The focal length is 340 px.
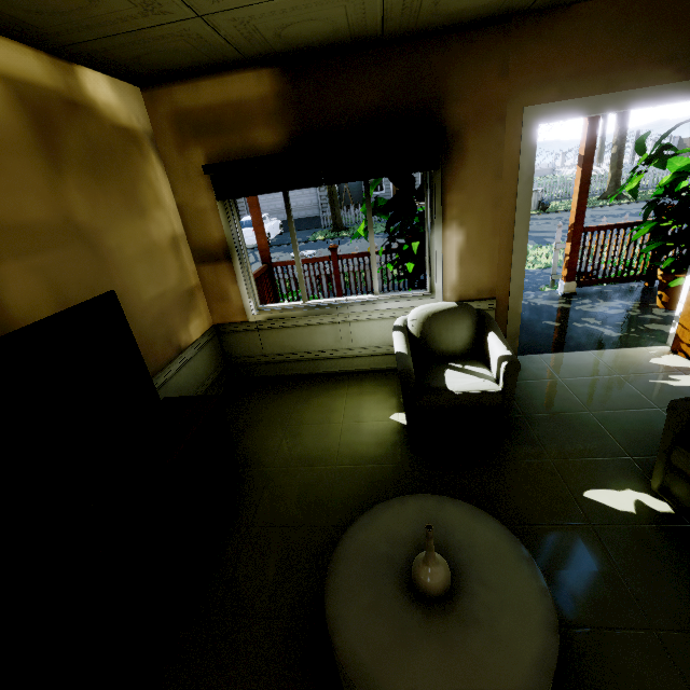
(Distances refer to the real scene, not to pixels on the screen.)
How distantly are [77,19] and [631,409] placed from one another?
14.2 ft

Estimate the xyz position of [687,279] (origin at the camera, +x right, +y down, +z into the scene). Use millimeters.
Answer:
(3184, -607, 3209)

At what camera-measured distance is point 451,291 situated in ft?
10.9

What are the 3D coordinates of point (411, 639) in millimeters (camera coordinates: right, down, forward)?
(242, 1075, 1258)

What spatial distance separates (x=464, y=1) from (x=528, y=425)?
2.90 m

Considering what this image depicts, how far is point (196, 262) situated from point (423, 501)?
2987mm

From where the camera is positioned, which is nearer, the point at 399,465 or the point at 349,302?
the point at 399,465

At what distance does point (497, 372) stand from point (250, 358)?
100.0 inches

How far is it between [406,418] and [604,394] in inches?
69.9

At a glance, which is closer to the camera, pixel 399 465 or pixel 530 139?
pixel 399 465

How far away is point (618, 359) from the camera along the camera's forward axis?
337 cm

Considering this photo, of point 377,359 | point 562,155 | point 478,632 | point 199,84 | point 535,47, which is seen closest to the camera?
point 478,632

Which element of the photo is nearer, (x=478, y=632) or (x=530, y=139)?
(x=478, y=632)

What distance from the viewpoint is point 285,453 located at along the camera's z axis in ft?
9.09

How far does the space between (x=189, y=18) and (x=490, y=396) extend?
2.88 meters

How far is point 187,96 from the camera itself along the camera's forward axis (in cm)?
283

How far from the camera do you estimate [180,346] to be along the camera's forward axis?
3.11m

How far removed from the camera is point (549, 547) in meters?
1.85

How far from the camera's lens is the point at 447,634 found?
4.13 ft

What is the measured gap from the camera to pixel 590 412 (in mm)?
2746

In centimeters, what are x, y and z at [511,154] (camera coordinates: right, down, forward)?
(135, -155, 280)

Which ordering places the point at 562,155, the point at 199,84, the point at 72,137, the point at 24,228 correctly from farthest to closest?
the point at 562,155 → the point at 199,84 → the point at 72,137 → the point at 24,228

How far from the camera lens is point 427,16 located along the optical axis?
2.28 m
